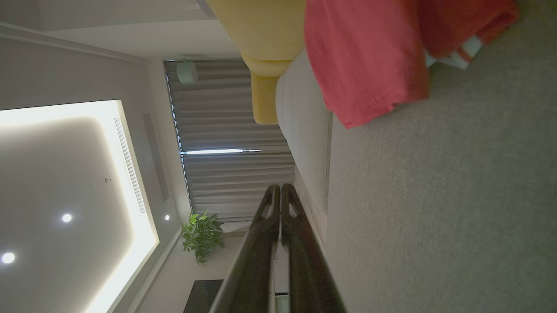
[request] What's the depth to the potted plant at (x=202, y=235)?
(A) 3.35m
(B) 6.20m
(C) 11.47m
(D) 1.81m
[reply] (A)
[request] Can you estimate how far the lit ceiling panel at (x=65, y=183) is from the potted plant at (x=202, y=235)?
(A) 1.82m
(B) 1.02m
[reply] (A)
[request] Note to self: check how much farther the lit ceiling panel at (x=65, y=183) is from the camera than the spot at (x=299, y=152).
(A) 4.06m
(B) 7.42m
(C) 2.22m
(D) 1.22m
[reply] (D)
